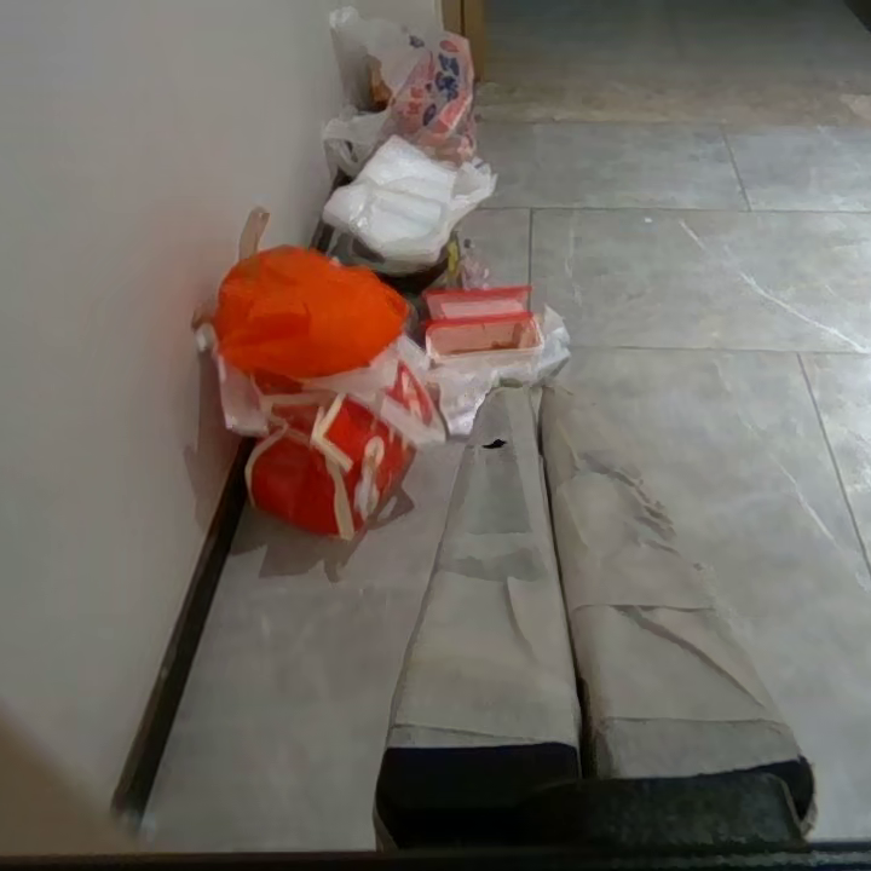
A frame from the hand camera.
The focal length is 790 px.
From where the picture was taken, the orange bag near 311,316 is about 77.0cm away.
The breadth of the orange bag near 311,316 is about 18.6cm.
